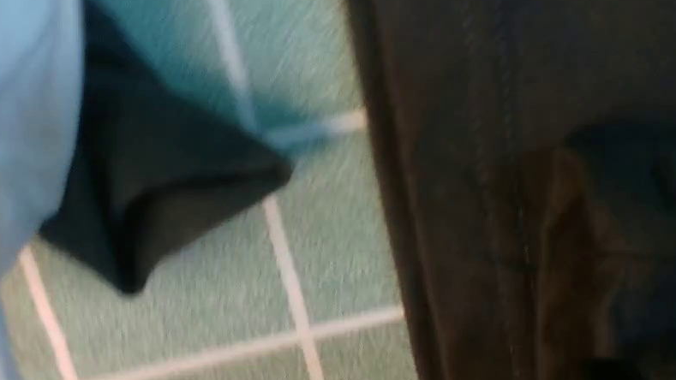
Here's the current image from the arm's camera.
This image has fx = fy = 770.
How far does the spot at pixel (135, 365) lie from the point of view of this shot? 152 mm.
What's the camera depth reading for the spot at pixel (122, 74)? 131 mm.
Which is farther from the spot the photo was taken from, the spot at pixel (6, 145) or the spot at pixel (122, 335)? The spot at pixel (122, 335).
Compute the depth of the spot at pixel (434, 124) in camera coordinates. 133 mm.
